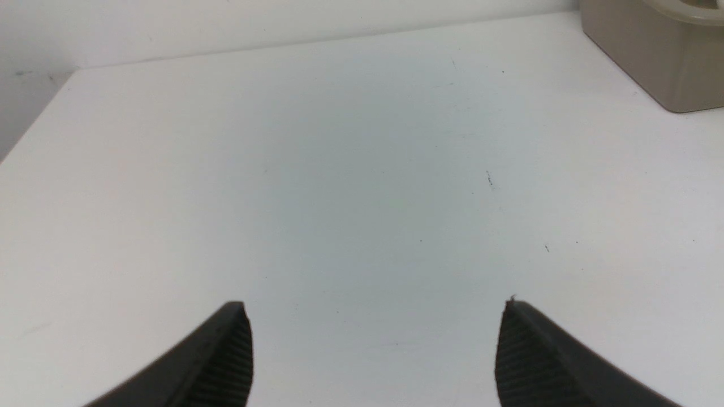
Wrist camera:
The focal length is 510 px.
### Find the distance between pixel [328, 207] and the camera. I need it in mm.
~376 millimetres

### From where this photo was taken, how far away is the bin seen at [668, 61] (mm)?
~394 millimetres

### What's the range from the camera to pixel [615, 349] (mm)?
~268 millimetres

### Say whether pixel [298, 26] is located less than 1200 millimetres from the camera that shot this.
Yes

